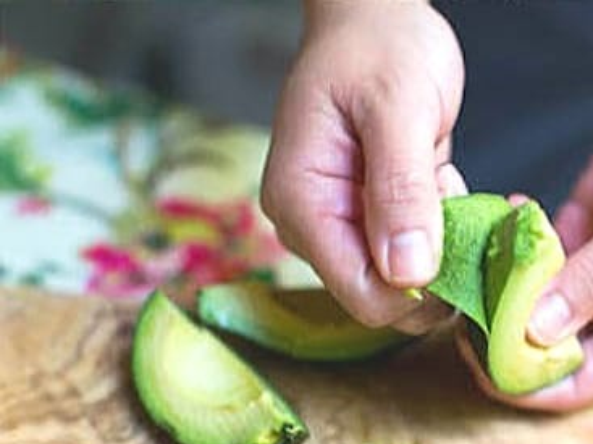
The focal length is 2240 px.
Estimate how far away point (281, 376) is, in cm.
85.0
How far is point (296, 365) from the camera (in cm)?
85.7
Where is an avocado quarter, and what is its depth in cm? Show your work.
Position in the image: (503, 286)
Edge pixels: (477, 194), (534, 389)
Span in pixels = sqrt((534 - 477)^2 + (389 - 194)^2) = 203 px
True span ≈ 7.2 cm
Depth = focal length * true span / span in pixels = 2240 * 7.2 / 203 = 79.4 cm
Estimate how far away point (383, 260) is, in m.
0.772
